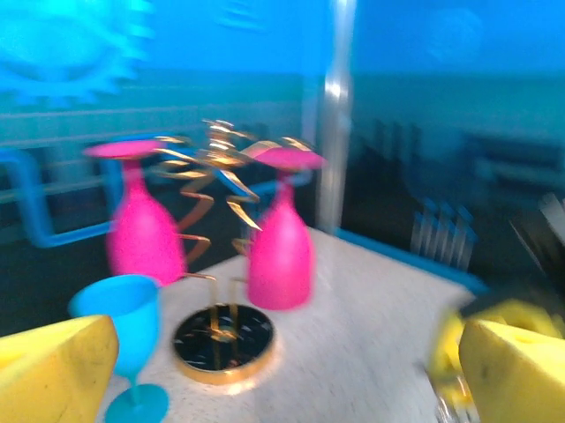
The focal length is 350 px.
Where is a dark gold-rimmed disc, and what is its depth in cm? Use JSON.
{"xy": [224, 356], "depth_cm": 47.7}
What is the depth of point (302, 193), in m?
0.894
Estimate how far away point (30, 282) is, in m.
0.509
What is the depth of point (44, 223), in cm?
50.4
